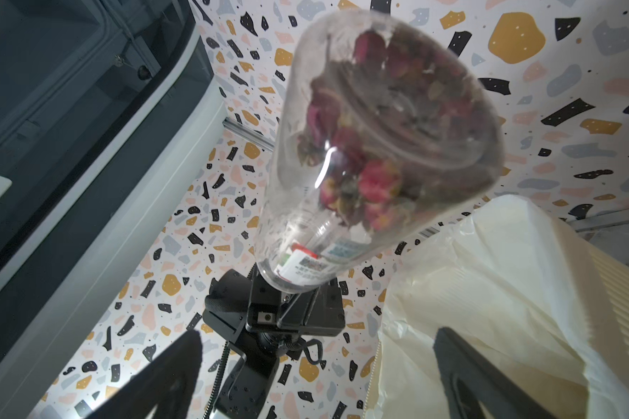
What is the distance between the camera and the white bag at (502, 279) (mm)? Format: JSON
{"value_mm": 270}
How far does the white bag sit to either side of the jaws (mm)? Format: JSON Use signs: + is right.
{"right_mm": 207}
